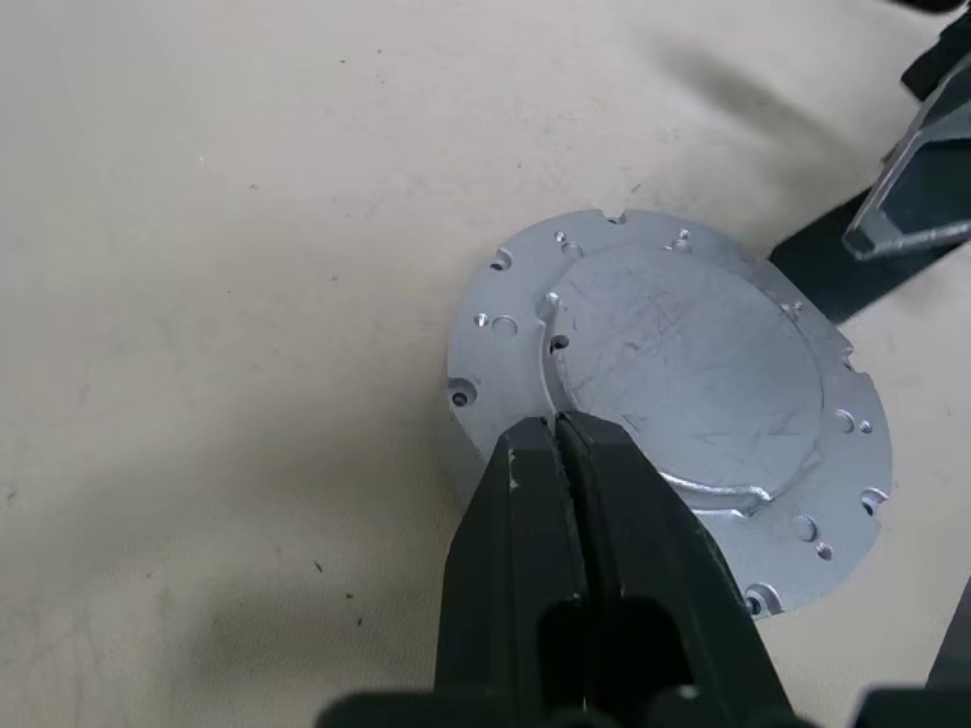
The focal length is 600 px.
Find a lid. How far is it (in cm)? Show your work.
Position in the image: (683, 364)
Edges: (460, 312), (891, 484)
Size in pixels = sqrt((891 - 460)^2 + (484 - 312)^2) = 464 px
Physical size ≈ 9.3 cm
Depth = focal length * physical size / size in pixels = 600 * 9.3 / 464 = 12.0 cm
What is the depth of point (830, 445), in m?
0.121
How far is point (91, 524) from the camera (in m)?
0.108
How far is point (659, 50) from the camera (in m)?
0.237
